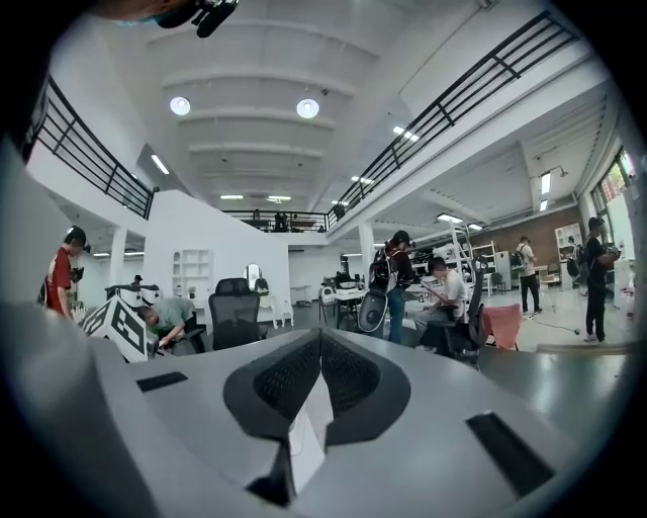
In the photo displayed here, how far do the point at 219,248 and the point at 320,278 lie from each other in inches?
144.83

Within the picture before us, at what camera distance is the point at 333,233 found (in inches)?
194.46

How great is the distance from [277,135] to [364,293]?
5.274 metres

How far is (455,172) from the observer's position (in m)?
1.560

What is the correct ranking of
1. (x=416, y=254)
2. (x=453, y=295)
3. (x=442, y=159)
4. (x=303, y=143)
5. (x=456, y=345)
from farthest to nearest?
(x=303, y=143)
(x=416, y=254)
(x=442, y=159)
(x=453, y=295)
(x=456, y=345)

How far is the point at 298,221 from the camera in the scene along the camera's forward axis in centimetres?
557.1

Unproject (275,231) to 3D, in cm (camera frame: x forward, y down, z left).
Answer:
(533.5, -89.6, 176.5)

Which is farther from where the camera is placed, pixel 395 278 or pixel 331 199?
pixel 331 199

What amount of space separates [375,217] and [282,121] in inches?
157.44

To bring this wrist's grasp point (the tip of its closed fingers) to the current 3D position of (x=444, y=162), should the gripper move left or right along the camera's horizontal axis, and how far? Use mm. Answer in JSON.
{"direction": "right", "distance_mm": 1616}

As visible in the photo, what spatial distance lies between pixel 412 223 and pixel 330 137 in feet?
12.938

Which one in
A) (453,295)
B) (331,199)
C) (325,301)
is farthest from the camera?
(331,199)

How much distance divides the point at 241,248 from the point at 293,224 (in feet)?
8.451

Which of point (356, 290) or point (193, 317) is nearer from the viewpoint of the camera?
point (193, 317)

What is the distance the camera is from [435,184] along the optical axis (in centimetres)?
191.3

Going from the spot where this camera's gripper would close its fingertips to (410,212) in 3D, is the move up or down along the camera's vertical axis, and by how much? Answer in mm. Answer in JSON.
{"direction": "up", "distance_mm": 1106}

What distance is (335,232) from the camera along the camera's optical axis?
4.816m

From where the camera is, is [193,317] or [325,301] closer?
[193,317]

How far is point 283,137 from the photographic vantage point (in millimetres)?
4178

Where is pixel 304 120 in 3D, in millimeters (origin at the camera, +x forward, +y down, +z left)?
(3754, -4129, 598)

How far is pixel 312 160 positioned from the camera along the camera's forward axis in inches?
210.09

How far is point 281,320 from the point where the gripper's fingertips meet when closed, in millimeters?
3670

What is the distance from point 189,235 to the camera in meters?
2.772

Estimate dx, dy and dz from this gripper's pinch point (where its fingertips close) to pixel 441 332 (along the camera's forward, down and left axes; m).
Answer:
(0.923, 0.595, -0.998)

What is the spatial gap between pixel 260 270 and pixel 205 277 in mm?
1235

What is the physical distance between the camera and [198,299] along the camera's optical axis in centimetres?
261.6

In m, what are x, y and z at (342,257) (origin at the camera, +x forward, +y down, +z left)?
(6.260, 0.062, -0.736)
